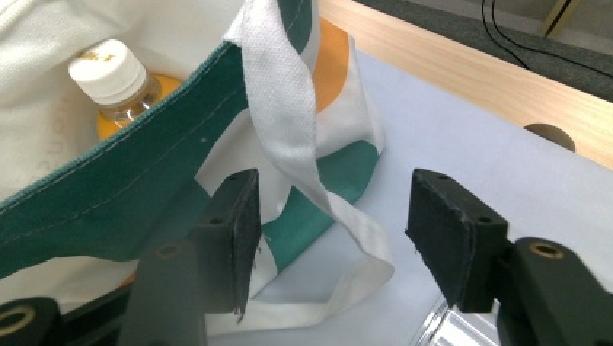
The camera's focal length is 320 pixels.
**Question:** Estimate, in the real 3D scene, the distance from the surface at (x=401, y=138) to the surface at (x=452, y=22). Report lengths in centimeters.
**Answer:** My estimate is 132 centimetres.

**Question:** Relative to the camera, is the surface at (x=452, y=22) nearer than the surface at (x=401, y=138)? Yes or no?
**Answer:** No.

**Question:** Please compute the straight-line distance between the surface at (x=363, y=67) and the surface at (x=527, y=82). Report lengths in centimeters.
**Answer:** Close to 18 centimetres.

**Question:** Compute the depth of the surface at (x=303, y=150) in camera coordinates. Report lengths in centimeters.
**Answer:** Around 10 centimetres.

